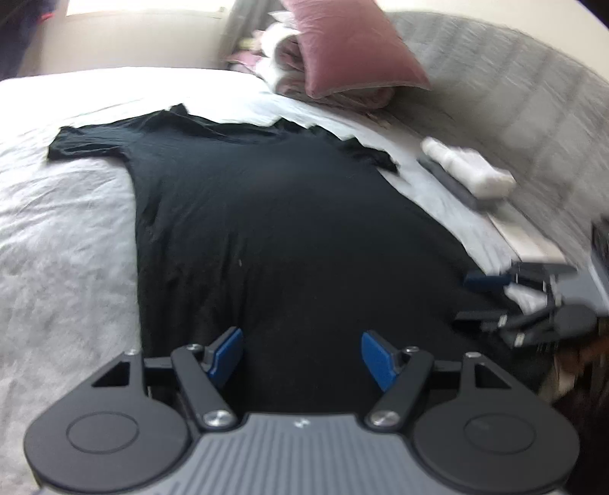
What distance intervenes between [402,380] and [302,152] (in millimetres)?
388

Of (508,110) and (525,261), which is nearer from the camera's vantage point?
(525,261)

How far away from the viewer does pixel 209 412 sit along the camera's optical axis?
0.061 meters

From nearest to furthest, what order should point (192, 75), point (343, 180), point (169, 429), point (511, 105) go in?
1. point (169, 429)
2. point (343, 180)
3. point (511, 105)
4. point (192, 75)

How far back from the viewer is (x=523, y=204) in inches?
24.51

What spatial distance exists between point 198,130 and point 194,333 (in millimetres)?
340

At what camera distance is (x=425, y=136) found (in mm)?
913

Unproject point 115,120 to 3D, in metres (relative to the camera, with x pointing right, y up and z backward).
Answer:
(-0.308, 0.246, -0.350)

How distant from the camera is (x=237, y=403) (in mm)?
117

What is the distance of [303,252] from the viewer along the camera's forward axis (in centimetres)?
21.4

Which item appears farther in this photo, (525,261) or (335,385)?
(525,261)

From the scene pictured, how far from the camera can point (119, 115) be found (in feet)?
1.223

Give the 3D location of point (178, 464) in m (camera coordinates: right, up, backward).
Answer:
(-0.025, -0.039, -0.043)

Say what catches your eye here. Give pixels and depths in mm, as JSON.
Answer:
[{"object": "white bottle", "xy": [468, 168], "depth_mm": 495}, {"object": "grey padded headboard", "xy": [514, 88], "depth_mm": 608}, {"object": "black t-shirt", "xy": [267, 213], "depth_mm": 241}, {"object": "pink pillow", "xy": [354, 46], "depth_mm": 682}]

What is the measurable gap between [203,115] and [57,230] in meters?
0.392

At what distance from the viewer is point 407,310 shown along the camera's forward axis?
19.8 centimetres

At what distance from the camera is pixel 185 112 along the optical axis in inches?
14.94

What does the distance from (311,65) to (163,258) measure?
2.866 ft
